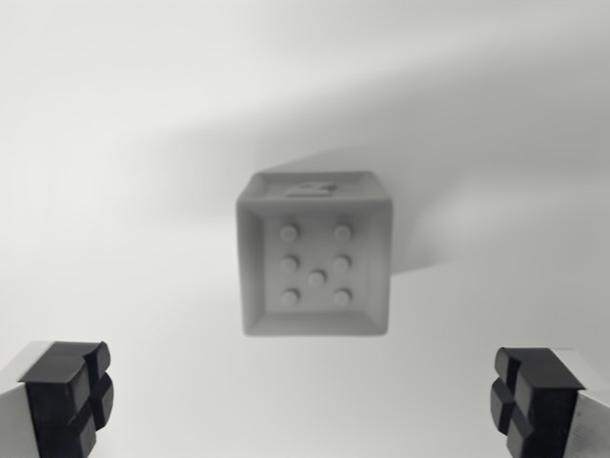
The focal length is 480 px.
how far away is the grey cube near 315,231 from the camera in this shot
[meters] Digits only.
0.173
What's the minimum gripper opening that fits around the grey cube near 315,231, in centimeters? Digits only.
5.4
